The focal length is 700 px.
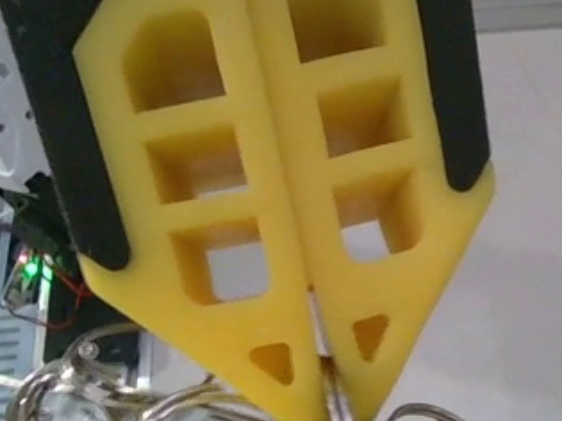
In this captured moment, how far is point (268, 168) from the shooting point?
0.08m

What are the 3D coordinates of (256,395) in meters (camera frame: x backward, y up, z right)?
(-0.088, -0.023, -0.003)

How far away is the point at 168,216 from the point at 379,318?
2.9 centimetres

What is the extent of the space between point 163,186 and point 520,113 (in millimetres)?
605

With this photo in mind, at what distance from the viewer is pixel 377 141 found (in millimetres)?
94

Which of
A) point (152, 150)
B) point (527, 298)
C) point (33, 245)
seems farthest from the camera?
point (527, 298)

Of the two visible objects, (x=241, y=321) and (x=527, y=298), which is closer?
(x=241, y=321)

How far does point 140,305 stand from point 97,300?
0.50 metres

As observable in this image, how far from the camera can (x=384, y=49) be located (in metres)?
0.08

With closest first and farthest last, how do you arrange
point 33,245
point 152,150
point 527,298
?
point 152,150
point 33,245
point 527,298

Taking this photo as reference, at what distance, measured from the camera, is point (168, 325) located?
86 mm

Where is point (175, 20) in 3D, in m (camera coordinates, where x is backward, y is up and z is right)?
(-0.080, 0.021, -0.012)

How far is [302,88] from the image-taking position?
0.266ft

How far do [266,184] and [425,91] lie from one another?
0.02m

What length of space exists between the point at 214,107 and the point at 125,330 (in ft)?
1.59

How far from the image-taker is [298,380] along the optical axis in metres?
0.09

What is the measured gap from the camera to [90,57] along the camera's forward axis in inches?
3.11

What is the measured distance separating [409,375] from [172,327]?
18.03 inches

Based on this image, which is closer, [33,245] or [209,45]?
[209,45]

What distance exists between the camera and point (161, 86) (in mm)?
88

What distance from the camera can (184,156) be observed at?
0.09 m

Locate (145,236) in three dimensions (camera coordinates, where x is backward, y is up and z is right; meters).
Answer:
(-0.083, -0.003, -0.015)

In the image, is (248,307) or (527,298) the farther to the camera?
(527,298)
